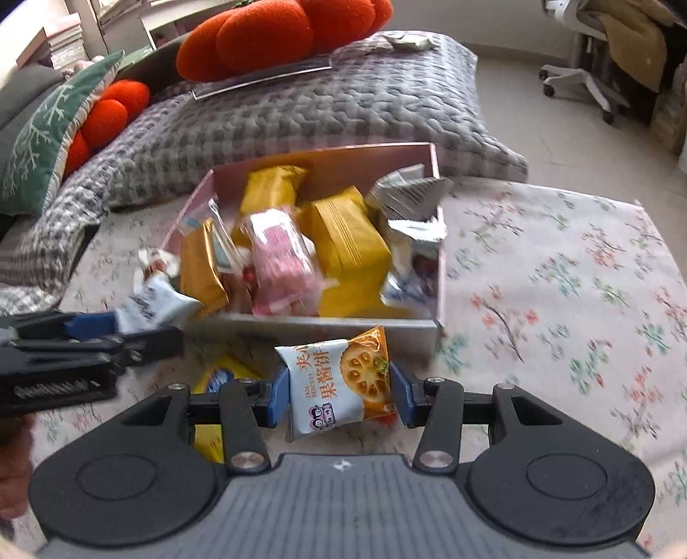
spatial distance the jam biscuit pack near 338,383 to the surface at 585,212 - 0.311 metres
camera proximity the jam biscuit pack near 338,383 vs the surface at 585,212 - The jam biscuit pack near 338,383
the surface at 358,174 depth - 0.309 metres
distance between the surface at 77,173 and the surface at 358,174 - 0.567 metres
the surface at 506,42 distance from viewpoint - 1.332 metres
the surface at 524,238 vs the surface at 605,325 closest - The surface at 605,325
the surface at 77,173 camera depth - 0.438 metres
